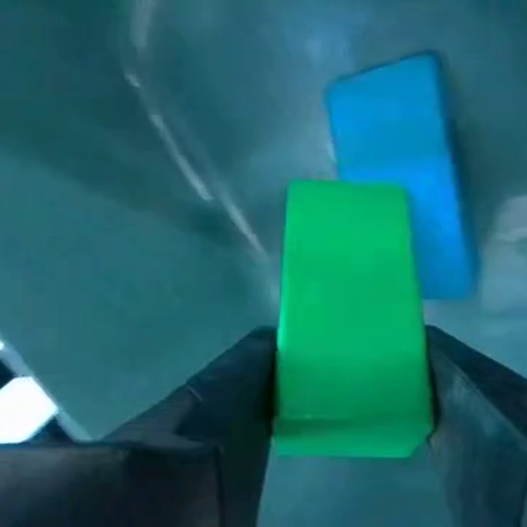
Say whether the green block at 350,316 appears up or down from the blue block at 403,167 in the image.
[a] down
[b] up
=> a
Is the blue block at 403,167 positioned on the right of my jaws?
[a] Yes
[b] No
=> a
